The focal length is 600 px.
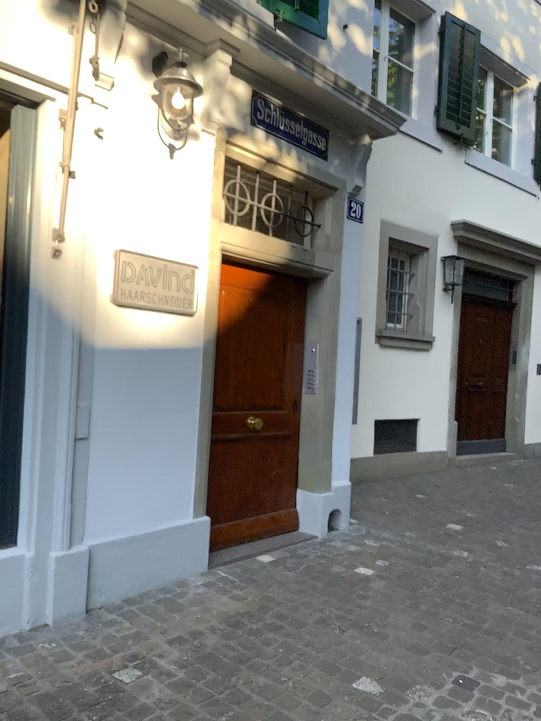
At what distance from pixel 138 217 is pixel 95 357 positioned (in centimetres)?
76

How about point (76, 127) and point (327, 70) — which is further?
point (327, 70)

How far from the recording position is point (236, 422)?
13.2 feet

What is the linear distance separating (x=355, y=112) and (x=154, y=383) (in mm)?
2383

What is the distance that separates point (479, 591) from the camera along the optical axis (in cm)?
321

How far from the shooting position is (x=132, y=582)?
309 cm

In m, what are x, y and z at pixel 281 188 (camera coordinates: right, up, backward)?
(0.09, 1.16, -4.27)

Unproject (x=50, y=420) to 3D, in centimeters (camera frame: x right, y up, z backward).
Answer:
(-100, -31, -277)

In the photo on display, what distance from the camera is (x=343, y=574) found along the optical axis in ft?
11.0

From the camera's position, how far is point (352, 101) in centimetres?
409

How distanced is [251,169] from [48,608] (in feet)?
9.17

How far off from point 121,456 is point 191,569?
2.66 ft

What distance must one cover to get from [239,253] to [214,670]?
2.43 m

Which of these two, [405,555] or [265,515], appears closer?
[405,555]

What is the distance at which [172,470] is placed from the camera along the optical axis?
11.0 feet

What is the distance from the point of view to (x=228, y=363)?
396 cm

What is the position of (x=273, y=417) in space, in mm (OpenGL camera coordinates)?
(28, -454, -4262)

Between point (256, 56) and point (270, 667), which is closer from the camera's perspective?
point (270, 667)

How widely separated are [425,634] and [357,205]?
303 centimetres

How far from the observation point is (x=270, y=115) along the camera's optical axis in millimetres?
3863

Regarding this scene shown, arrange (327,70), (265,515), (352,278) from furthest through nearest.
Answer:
1. (352,278)
2. (265,515)
3. (327,70)

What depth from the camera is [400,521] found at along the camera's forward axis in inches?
173

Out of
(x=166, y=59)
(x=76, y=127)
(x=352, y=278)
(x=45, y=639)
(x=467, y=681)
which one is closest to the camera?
(x=467, y=681)
